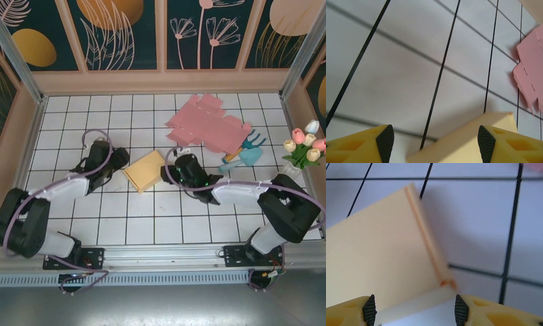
hand lined up w/ the box seen at column 365, row 264 to within 0.025 meters?
Answer: No
Would a 0.11 meters advance of the TCP along its approach vector fall short of the box seen at column 365, row 264?
Answer: No
